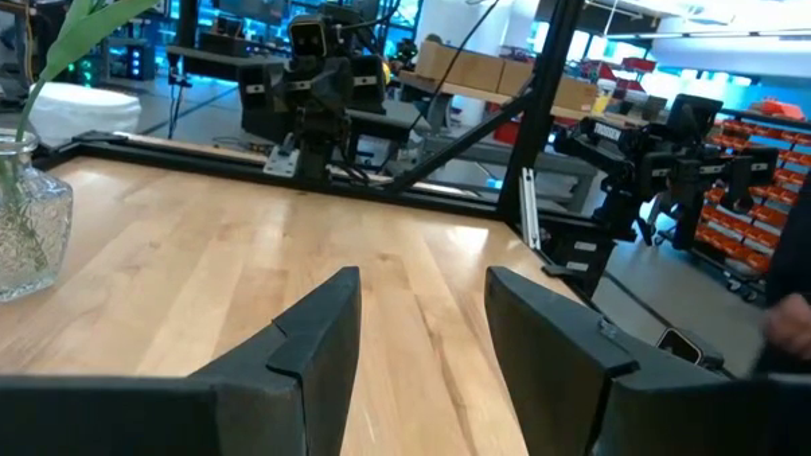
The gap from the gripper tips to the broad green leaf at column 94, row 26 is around 0.35 meters.
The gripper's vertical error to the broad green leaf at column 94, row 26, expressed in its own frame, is 0.08 meters up.
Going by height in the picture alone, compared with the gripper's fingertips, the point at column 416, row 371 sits lower.
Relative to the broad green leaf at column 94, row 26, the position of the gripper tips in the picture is lower.
